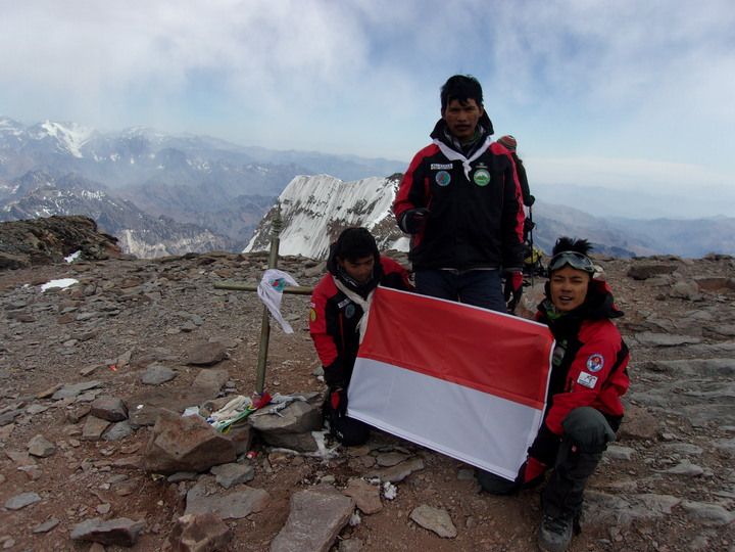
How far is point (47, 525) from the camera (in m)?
3.822
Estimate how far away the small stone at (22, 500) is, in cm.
410.5
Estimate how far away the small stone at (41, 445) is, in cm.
484.0
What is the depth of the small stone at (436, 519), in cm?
372.9
